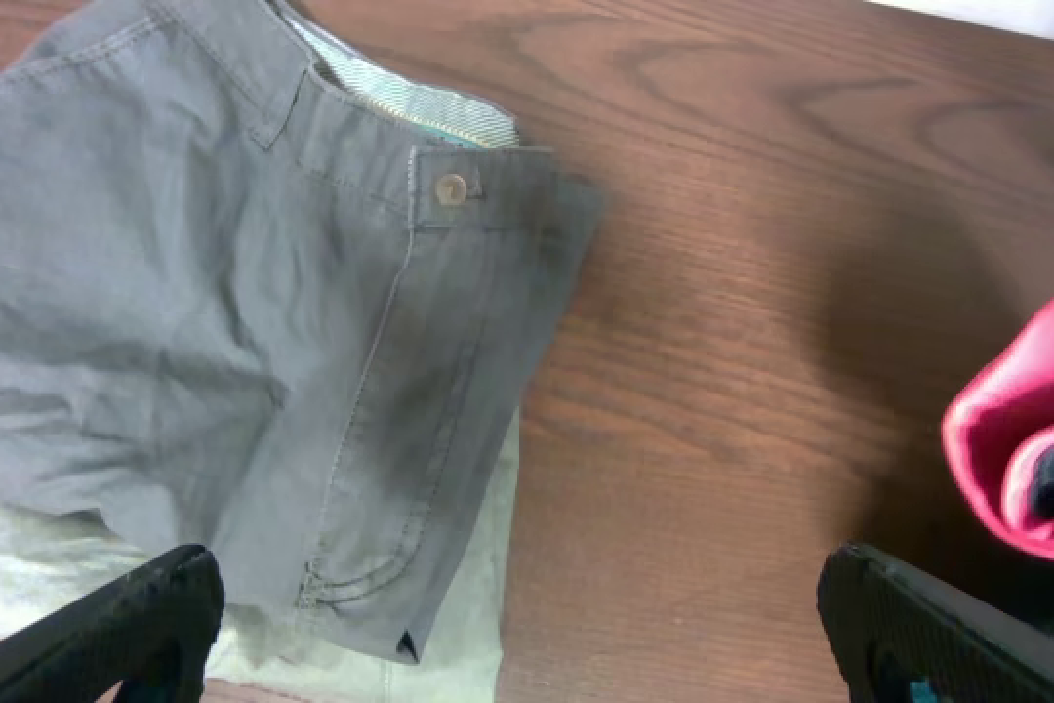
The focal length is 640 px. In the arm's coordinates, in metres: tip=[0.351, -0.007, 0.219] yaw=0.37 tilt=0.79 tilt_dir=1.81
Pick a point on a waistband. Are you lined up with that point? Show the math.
Waistband: at (360, 147)
Going straight down, the gripper lands at: (461, 571)
Offset right in the picture ≈ -0.056 m
Offset up in the picture ≈ 0.177 m
Picture right, in the arm's axes = (cos(yaw), sin(yaw)) = (cos(0.37), sin(0.37)) = (0.932, 0.362)
Picture up, in the arm's axes = (-sin(yaw), cos(yaw)) = (-0.362, 0.932)
Move = offset right * picture right + offset up * picture up = -0.056 * (0.932, 0.362) + 0.177 * (-0.362, 0.932) = (-0.116, 0.145) m
New position = tip + move = (0.351, -0.007) + (-0.116, 0.145) = (0.235, 0.138) m
Length of the move = sqrt((-0.116)^2 + 0.145^2) = 0.186 m
Lined up (within 0.02 m)? 0.186 >= 0.02, so no
